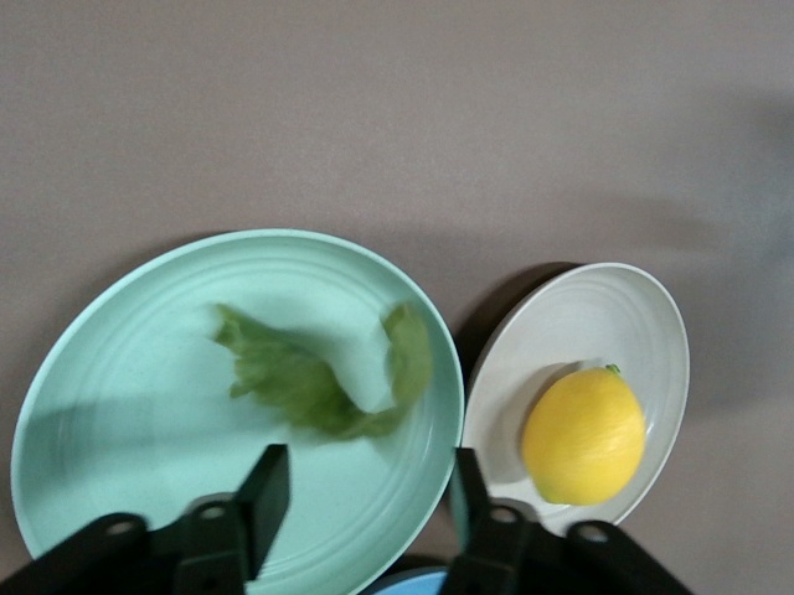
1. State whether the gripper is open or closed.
Open
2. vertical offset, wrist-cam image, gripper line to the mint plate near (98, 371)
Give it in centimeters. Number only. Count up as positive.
+3.2
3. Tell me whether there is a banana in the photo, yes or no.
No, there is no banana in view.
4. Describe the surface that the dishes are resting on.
A plain grayish-brown surface
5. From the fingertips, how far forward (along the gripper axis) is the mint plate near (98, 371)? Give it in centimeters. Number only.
3.0
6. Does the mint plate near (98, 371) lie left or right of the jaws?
left
